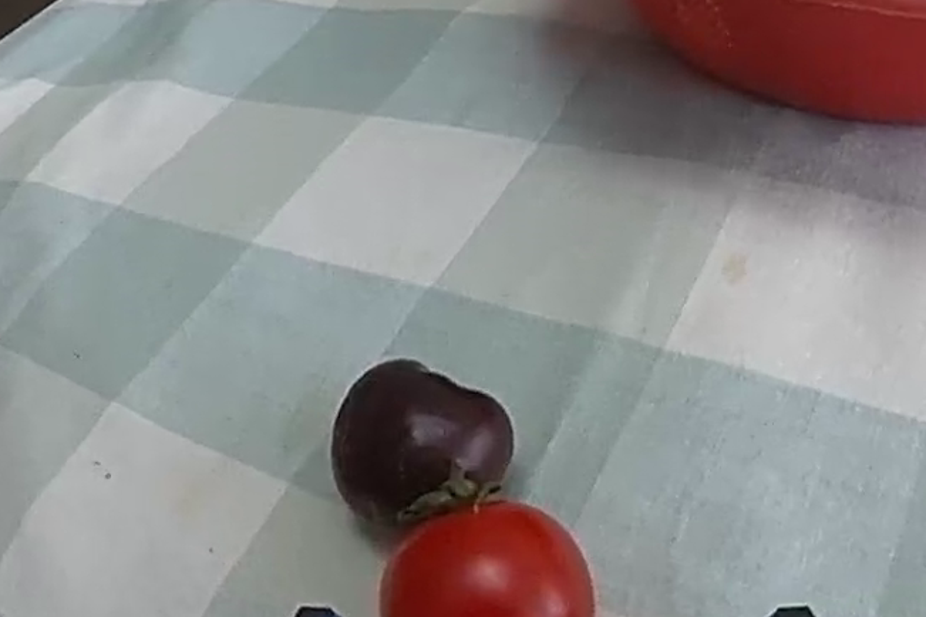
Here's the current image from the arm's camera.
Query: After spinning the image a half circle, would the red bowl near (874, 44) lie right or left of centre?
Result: left
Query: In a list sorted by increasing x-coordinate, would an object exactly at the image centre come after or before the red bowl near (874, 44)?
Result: before
